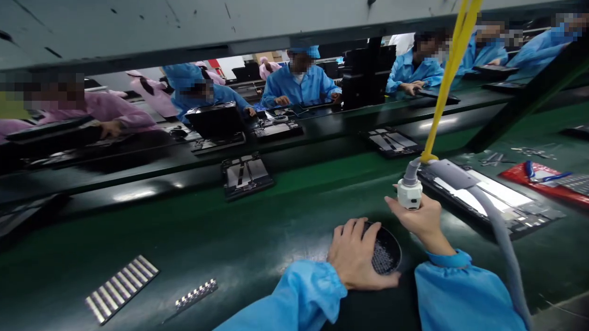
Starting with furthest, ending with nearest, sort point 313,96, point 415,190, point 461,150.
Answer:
point 313,96
point 461,150
point 415,190

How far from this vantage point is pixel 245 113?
1.110m

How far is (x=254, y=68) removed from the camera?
2.942 meters

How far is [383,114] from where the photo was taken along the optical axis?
988 millimetres

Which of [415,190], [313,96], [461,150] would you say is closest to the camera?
[415,190]

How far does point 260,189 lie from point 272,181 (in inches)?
1.81

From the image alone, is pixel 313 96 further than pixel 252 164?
Yes

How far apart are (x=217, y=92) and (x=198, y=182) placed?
917 mm

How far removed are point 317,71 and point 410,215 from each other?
1346 millimetres

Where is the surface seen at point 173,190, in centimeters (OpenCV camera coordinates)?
(-42.7, 11.7, 57.5)

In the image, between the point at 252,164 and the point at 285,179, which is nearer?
the point at 285,179

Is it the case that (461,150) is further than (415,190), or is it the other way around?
(461,150)

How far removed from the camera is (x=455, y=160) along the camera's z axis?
0.393m

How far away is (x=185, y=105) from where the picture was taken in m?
1.031

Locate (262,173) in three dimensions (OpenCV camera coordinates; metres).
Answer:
(-0.107, 0.035, 0.520)

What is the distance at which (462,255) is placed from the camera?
19.9cm

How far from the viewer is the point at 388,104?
968 millimetres

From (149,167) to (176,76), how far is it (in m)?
0.615

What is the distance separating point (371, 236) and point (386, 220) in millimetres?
116

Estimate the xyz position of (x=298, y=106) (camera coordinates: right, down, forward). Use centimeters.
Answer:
(3.2, -56.5, 104.3)

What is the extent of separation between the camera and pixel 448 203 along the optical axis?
31.1cm

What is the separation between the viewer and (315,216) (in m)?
0.371

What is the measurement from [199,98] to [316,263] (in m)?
1.282
